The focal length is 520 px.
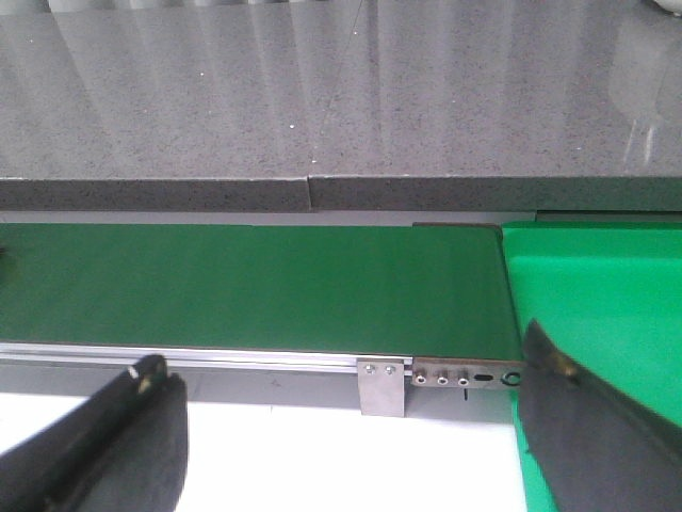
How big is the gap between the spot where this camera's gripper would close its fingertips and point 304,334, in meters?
0.279

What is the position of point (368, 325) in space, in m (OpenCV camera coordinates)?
(0.023, 0.062, 0.393)

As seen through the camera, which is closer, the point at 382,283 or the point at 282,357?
the point at 282,357

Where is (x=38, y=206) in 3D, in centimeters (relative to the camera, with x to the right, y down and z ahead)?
(-32.3, -4.0, 57.2)

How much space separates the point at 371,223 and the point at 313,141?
0.114m

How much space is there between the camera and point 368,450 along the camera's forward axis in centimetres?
39.2

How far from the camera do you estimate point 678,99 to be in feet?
1.926

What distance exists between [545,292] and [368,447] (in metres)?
0.230

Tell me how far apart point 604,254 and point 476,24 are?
47.5 centimetres

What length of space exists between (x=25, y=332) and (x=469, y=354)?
1.118 feet

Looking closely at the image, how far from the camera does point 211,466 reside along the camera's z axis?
0.393 meters

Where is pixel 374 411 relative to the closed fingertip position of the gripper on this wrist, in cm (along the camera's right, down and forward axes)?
(2.6, 9.8, 29.3)

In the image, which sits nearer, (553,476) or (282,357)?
(553,476)

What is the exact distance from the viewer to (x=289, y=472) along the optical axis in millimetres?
385

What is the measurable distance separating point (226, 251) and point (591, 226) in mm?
352

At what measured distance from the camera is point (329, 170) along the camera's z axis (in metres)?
0.523

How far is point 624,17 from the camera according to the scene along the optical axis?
31.99 inches

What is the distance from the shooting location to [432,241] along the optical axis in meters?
0.460

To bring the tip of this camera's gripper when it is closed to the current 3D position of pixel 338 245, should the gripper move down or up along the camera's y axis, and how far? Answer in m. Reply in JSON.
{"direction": "up", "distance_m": 0.030}

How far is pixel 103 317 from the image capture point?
0.421m

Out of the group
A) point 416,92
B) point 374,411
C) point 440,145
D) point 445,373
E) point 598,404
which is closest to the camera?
point 598,404

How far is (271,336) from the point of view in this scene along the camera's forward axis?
1.286ft

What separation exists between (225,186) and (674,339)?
1.406 feet

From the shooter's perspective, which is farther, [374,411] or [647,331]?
[647,331]

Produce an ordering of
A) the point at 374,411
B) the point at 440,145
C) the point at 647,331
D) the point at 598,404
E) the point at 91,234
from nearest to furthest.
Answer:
the point at 598,404 < the point at 374,411 < the point at 647,331 < the point at 91,234 < the point at 440,145

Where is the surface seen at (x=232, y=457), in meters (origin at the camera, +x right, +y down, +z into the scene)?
(-0.079, 0.161, 0.398)

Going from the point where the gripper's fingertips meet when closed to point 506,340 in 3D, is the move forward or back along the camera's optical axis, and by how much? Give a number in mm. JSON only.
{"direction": "forward", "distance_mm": 257}
